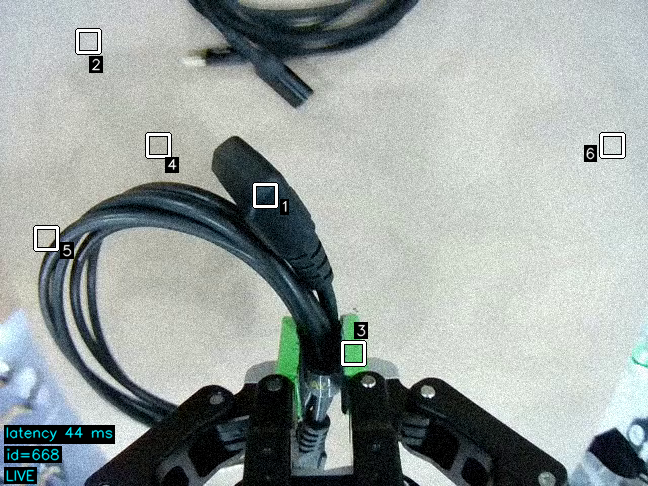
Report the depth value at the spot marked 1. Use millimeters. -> 103mm
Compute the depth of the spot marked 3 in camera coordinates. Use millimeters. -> 117mm
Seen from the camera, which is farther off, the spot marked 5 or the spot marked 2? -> the spot marked 5
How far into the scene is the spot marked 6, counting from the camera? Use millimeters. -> 207mm
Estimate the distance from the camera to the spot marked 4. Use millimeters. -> 201mm
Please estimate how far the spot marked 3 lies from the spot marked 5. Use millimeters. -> 246mm
